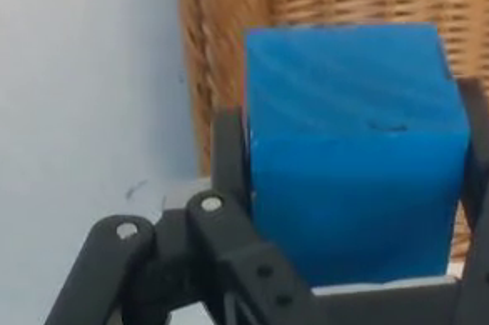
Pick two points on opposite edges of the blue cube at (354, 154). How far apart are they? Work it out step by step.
True size ≈ 4.1 cm
Edges: (249, 158), (466, 151)
Size in pixels = √((466 − 249)² + (158 − 151)²) = 217 px
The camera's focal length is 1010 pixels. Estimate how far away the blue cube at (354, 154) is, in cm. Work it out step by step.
Depth = focal length × true size / size in pixels = 1010 × 4.1 / 217 = 19.1 cm
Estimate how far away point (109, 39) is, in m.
0.47
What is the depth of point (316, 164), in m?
0.19
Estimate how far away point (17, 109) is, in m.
0.50
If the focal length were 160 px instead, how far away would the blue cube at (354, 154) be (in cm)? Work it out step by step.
Depth = focal length × true size / size in pixels = 160 × 4.1 / 217 = 3.0 cm
